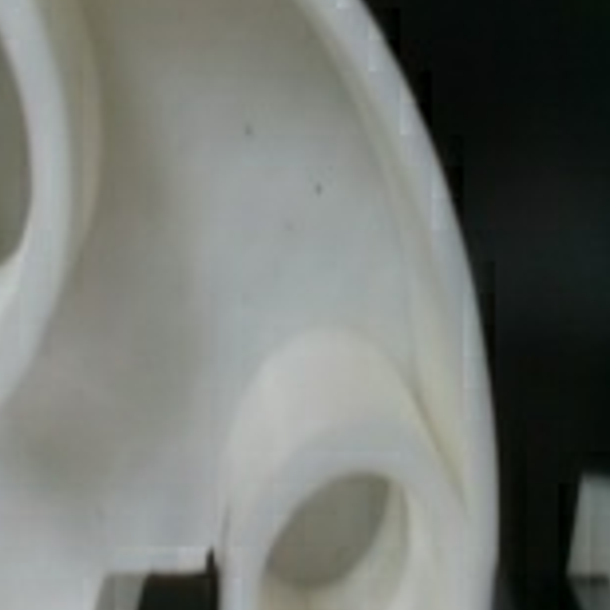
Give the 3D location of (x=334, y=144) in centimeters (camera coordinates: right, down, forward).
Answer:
(0.5, -1.5, 10.6)

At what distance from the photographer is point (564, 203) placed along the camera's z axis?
0.352 feet

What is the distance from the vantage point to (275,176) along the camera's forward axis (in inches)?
4.17

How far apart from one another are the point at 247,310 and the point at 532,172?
50mm

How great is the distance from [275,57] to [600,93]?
55mm

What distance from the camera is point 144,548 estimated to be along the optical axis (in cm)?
11.6

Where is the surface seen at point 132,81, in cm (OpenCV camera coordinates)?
(-2.8, -2.0, 10.1)

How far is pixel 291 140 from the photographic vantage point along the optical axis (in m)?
0.105

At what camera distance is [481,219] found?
0.105 meters

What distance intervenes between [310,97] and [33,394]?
5.6 cm

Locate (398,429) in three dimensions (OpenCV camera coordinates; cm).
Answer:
(1.5, 1.1, 9.8)

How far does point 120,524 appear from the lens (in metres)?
0.115

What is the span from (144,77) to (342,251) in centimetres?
3.7

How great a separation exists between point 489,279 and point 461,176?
0.012 metres

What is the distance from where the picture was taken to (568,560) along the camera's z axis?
11.8 centimetres

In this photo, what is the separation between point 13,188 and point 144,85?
0.076 ft

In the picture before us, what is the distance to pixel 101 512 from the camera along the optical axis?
114 mm

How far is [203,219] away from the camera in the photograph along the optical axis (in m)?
0.106
